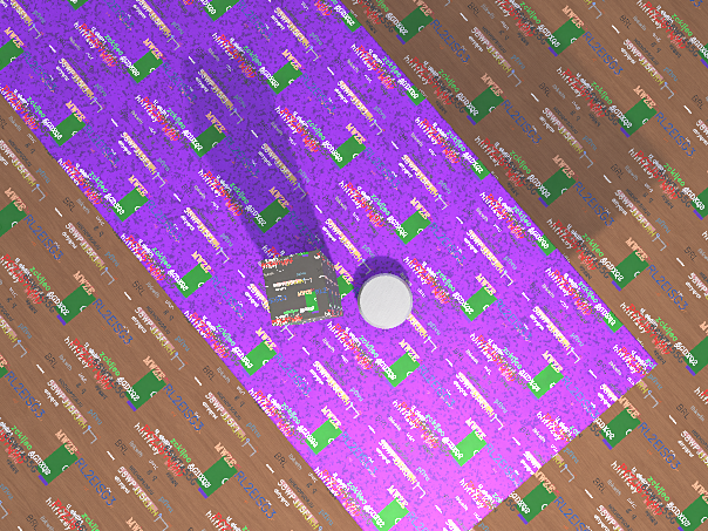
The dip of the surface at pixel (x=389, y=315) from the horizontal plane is 0 deg.
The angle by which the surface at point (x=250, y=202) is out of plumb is 90 deg.
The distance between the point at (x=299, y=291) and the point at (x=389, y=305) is 22.1 cm.
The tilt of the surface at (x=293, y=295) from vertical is 90 deg.
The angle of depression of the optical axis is 84 deg.
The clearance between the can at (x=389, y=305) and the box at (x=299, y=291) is 2.6 cm.
